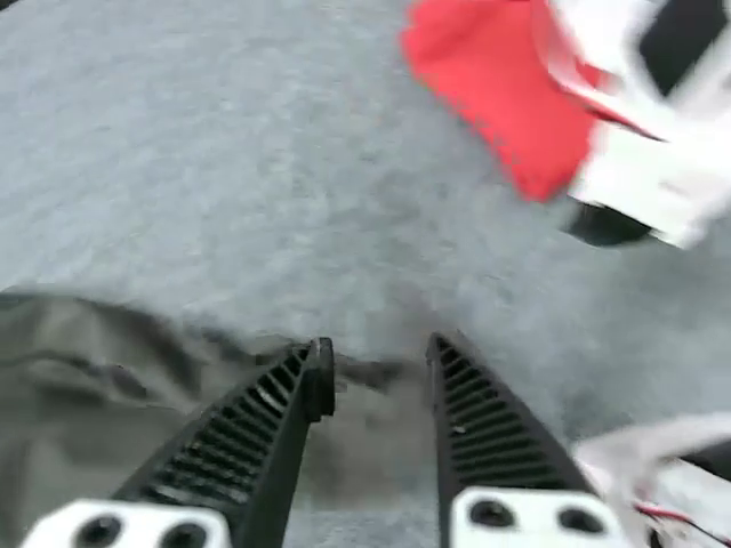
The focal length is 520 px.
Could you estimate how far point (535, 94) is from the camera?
369 mm

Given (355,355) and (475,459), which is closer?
(475,459)

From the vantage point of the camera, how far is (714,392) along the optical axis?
320 mm

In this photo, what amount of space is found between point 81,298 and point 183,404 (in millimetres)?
106

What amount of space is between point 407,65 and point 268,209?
16.6 cm

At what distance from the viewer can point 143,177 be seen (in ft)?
1.277

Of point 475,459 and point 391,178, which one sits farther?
point 391,178

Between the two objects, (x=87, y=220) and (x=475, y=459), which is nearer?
(x=475, y=459)

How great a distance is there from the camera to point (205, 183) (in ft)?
1.264

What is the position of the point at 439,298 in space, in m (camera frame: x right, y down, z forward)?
(0.059, 0.020, 0.347)

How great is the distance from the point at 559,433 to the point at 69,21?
50.5cm

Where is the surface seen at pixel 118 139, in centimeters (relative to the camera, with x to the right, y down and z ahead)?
(-18.0, -9.9, 40.3)

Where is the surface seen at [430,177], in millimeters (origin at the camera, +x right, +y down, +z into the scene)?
(58, -66, 380)

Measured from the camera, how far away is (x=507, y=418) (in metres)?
0.099

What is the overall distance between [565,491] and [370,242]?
0.947 ft

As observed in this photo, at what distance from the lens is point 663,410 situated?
31.5 cm

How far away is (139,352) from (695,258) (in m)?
0.376

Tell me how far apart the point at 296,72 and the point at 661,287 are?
0.312 meters

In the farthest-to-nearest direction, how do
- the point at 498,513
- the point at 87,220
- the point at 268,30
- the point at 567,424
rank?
1. the point at 268,30
2. the point at 87,220
3. the point at 567,424
4. the point at 498,513

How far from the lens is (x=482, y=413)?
101mm

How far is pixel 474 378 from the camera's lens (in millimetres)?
115

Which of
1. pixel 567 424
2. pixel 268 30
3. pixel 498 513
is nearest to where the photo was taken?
pixel 498 513

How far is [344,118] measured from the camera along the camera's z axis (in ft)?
1.318
